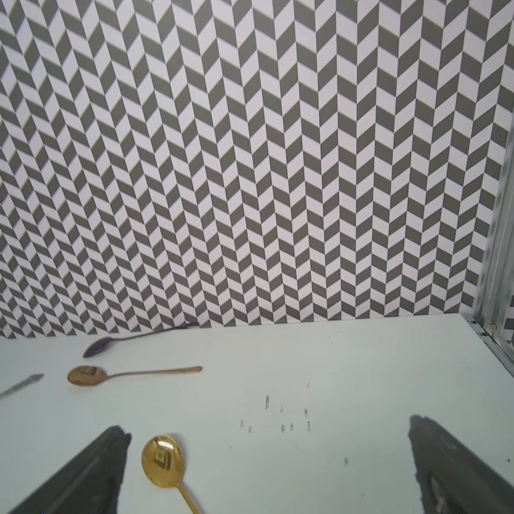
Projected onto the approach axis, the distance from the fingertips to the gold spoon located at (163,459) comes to 12.9 cm.
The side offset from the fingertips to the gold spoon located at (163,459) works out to 9.4 cm to the left.
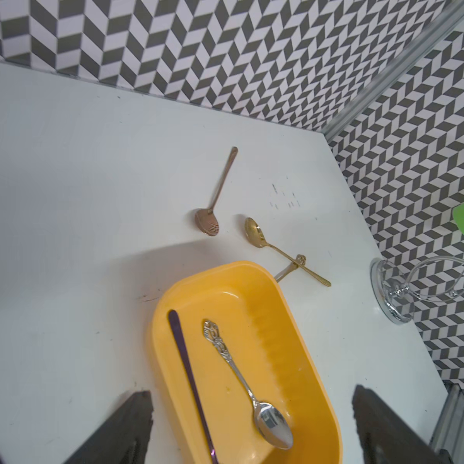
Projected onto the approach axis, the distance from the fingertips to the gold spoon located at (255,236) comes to 33.2 cm.
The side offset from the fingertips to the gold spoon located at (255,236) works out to 2.7 cm to the right.
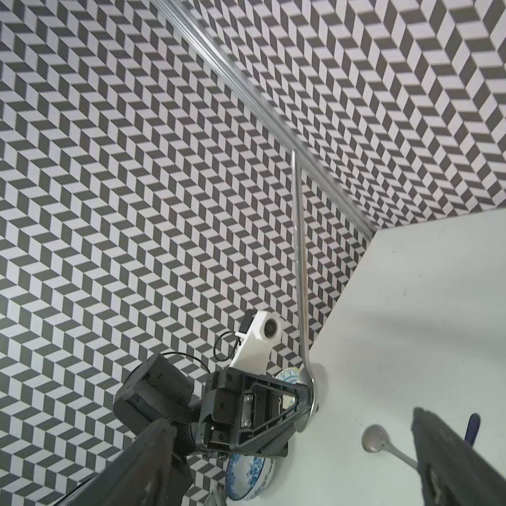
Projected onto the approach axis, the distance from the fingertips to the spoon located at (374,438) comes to 20.1 cm.
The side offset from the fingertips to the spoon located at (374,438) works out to 14.5 cm to the right.
